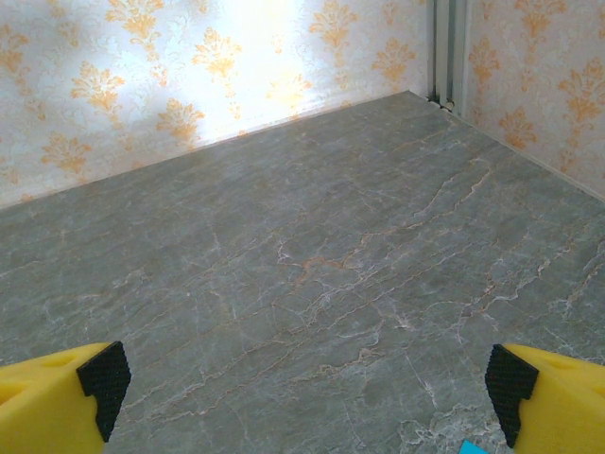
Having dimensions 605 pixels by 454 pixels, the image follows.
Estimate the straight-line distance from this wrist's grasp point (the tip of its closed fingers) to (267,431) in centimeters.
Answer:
10.8

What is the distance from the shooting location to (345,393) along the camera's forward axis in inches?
7.29

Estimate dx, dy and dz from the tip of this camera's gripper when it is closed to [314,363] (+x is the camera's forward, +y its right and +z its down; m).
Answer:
(0.108, 0.004, 0.041)

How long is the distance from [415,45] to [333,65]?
114 millimetres

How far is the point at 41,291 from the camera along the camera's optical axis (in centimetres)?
29.8

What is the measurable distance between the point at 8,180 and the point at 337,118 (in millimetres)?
410

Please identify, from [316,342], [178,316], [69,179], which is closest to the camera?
[316,342]

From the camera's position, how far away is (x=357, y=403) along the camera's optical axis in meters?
0.180

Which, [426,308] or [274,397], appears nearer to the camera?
[274,397]

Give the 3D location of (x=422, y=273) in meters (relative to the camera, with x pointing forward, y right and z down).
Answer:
(0.237, 0.074, 0.032)

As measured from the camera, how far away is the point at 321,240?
282 mm

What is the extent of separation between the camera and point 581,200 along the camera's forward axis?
26.3 cm

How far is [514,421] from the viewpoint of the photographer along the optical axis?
84mm

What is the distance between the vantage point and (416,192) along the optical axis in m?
0.309

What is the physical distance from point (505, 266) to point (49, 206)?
0.464m

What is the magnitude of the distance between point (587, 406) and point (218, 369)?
18.4 cm

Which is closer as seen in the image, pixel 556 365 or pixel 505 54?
pixel 556 365

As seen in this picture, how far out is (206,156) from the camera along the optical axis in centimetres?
44.9

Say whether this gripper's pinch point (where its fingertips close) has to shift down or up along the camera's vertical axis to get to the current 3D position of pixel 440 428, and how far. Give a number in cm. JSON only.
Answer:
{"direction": "down", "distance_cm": 5.7}

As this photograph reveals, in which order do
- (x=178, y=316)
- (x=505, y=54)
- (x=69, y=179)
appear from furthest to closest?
(x=69, y=179) → (x=505, y=54) → (x=178, y=316)

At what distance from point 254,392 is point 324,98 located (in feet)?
1.290

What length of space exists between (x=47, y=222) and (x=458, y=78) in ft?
1.702

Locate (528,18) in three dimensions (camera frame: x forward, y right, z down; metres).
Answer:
(0.355, 0.216, -0.199)

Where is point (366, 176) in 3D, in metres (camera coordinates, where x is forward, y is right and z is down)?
(0.343, 0.056, -0.044)

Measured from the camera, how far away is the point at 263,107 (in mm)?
476

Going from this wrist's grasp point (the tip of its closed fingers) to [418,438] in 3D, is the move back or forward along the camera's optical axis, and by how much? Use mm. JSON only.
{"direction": "forward", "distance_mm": 69}
